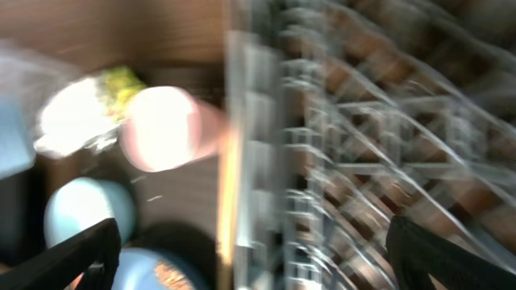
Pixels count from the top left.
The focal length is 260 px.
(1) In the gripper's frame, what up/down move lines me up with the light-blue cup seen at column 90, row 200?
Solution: down by 6.2 in
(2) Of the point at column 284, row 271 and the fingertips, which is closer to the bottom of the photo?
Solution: the point at column 284, row 271
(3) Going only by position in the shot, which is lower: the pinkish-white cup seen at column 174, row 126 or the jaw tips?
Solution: the jaw tips
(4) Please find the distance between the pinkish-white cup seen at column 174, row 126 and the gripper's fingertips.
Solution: 6.5 in
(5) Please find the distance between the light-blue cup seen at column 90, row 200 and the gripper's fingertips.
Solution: 14.5 in
